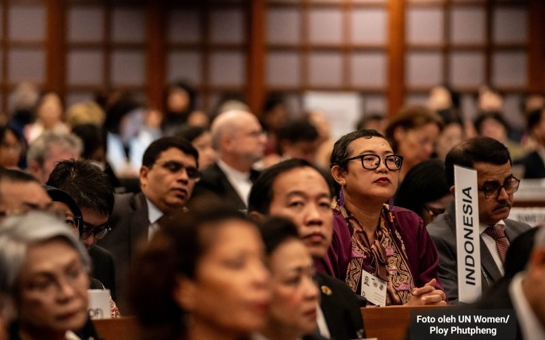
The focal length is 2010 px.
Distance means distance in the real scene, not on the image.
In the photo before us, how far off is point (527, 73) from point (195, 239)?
19020mm

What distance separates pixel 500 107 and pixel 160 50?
4.33 metres

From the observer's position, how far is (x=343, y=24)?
24281 millimetres

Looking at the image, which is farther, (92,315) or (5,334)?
(92,315)

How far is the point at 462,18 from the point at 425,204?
521 inches

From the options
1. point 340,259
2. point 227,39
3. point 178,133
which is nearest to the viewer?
point 340,259

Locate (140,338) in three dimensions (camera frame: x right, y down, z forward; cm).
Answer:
(-34, 43, 512)

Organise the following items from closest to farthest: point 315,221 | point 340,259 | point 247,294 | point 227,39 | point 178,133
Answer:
point 247,294
point 315,221
point 340,259
point 178,133
point 227,39

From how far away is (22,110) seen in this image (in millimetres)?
20594

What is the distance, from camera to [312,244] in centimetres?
736

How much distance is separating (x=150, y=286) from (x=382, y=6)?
1911 centimetres

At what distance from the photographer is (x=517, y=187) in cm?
1021

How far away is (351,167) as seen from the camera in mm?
9633

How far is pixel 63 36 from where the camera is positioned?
24.4 meters

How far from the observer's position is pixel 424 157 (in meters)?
13.6

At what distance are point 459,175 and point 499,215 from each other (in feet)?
3.53

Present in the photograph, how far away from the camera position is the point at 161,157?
11.5 metres

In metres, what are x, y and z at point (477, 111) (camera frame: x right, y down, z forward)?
(2.43, -0.70, 23.81)

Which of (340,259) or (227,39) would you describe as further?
(227,39)

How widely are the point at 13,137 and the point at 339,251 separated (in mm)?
5052

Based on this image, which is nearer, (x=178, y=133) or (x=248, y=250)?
(x=248, y=250)

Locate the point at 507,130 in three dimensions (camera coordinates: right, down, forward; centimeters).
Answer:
(239, -41, 2041)

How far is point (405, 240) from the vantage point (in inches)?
383
